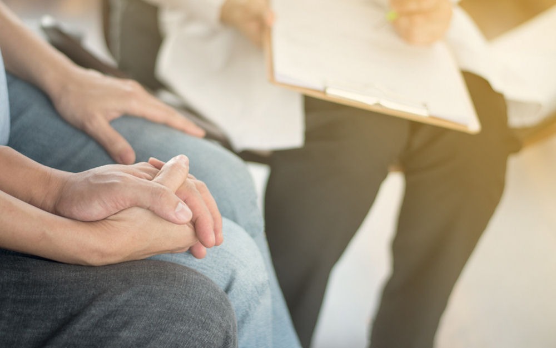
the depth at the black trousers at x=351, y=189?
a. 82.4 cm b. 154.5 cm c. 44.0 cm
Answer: a
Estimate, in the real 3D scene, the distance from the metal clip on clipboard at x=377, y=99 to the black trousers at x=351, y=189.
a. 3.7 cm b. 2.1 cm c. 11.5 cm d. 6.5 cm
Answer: c
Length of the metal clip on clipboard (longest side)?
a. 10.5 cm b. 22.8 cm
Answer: a
